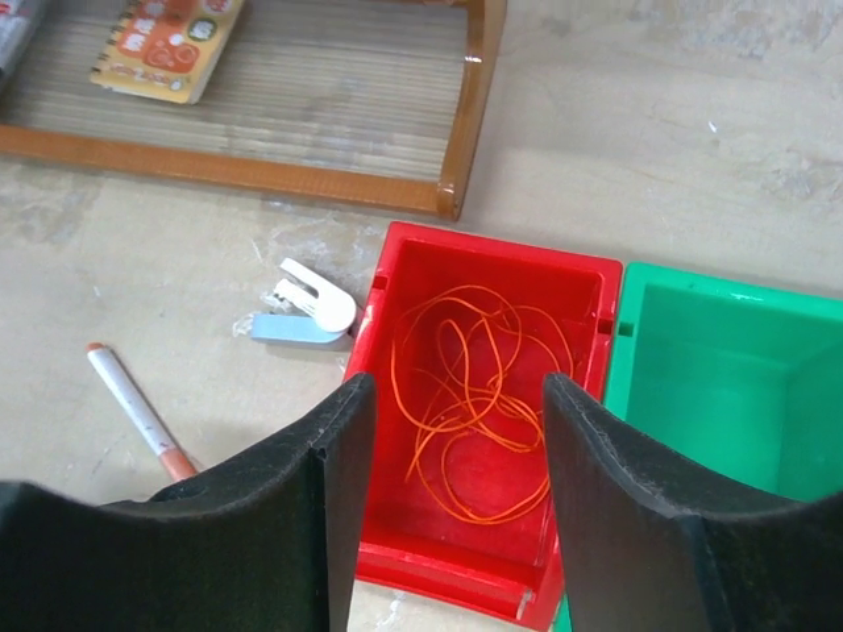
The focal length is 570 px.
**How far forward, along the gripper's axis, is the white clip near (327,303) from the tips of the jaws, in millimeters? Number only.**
141

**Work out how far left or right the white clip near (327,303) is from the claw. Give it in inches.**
left by 3.1

